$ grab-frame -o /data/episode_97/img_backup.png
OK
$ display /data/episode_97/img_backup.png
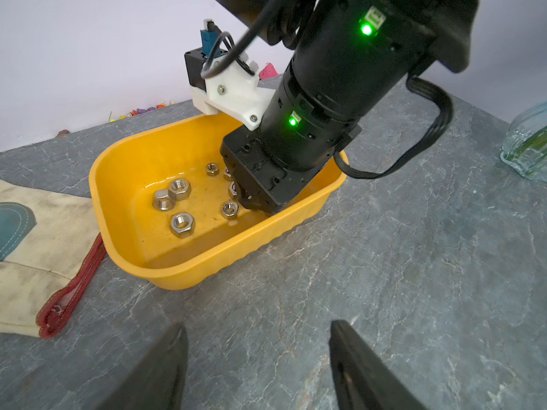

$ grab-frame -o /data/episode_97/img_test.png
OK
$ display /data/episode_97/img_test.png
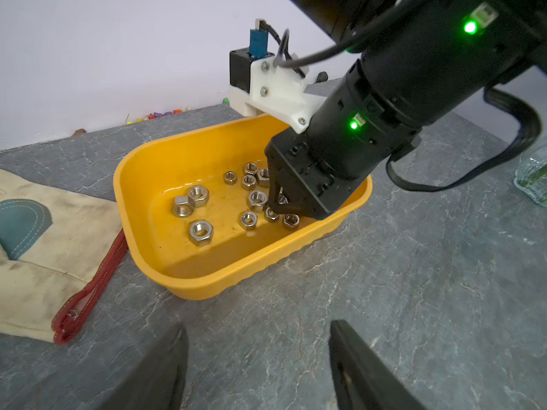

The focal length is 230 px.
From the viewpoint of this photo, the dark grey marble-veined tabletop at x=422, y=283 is 0.267 m away.
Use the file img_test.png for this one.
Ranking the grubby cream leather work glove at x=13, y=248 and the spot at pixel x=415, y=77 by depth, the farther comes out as the grubby cream leather work glove at x=13, y=248.
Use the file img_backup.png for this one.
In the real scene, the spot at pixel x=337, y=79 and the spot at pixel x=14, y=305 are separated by 0.297 m, point to point.
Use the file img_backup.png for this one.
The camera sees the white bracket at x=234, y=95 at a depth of 0.174 m.
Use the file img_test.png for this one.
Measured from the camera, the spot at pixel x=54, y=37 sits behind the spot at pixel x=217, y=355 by 0.077 m.
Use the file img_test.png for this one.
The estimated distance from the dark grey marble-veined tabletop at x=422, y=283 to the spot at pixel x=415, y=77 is 0.227 m.
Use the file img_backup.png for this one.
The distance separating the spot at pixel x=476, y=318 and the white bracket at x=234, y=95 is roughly 0.299 m.
